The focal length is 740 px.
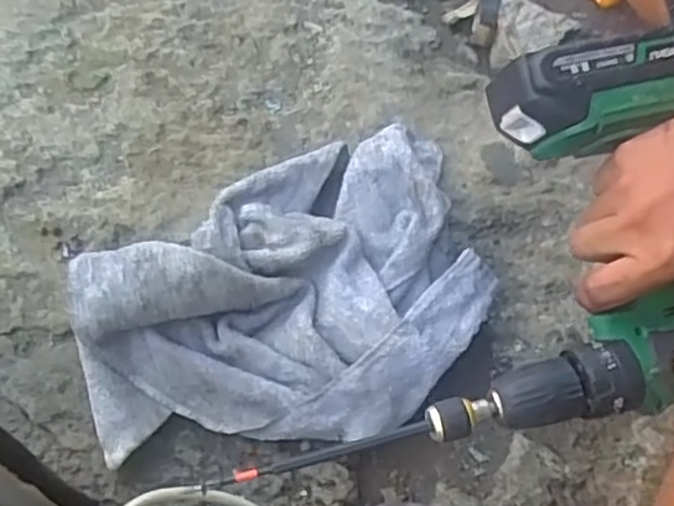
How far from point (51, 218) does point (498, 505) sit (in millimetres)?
444

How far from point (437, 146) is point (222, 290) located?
0.258 metres

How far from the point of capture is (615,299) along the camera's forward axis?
424 mm

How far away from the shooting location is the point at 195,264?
0.538 meters

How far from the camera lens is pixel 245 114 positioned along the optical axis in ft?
2.320

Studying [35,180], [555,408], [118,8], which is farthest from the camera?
[118,8]

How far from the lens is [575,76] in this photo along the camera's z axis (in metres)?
0.427

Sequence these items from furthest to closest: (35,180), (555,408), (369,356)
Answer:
1. (35,180)
2. (369,356)
3. (555,408)

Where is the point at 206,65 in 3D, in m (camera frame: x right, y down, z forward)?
(-0.131, -0.188, 0.747)

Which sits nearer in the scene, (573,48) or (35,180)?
(573,48)

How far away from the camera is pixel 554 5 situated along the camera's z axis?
2.689 ft

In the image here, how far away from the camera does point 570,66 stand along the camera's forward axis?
42.7 cm

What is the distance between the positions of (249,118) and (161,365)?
0.859 ft

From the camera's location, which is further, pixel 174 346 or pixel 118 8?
pixel 118 8

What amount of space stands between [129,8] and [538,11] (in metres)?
0.422

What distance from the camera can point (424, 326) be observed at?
1.838ft

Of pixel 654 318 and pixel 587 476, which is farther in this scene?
pixel 587 476

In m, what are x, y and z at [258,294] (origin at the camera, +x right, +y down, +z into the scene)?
(-0.060, 0.032, 0.557)

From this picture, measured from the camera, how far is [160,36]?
749mm

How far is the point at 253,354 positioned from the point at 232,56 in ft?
1.100

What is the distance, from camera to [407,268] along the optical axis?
1.912 ft

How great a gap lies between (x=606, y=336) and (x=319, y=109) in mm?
378

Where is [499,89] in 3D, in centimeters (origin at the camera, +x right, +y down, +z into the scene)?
(10.1, -10.1, 46.2)
